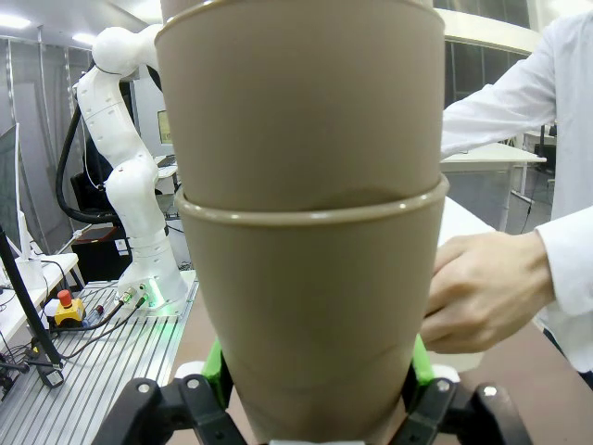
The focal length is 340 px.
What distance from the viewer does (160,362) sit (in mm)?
665

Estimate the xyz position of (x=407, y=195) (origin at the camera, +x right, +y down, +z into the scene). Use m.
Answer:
(0.022, -0.008, 0.064)

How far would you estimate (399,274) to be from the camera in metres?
0.07

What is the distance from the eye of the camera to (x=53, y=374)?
55.2 centimetres

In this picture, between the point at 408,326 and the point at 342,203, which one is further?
the point at 408,326

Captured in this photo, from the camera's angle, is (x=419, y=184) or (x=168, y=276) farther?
(x=168, y=276)

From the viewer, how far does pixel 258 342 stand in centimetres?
7.8

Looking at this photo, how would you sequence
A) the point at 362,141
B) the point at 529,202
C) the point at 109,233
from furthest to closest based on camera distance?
1. the point at 529,202
2. the point at 109,233
3. the point at 362,141

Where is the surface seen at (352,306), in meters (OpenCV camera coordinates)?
(0.012, 0.015, 0.069)

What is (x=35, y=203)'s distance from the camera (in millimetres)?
3101

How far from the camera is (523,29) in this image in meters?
4.55

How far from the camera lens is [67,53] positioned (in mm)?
3422

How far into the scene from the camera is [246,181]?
6.1 cm

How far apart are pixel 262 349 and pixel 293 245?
0.03 metres

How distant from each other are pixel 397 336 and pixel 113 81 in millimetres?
825

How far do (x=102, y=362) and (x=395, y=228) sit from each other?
2.668ft

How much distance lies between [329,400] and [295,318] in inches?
1.27

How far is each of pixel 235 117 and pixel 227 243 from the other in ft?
0.08

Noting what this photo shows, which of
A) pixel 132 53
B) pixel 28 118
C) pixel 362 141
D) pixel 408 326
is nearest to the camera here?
pixel 362 141

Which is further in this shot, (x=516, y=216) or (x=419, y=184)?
(x=516, y=216)

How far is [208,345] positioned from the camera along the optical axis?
517 millimetres

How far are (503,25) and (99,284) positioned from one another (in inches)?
288.66

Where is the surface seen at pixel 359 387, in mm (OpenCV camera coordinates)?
(17, 42, 84)
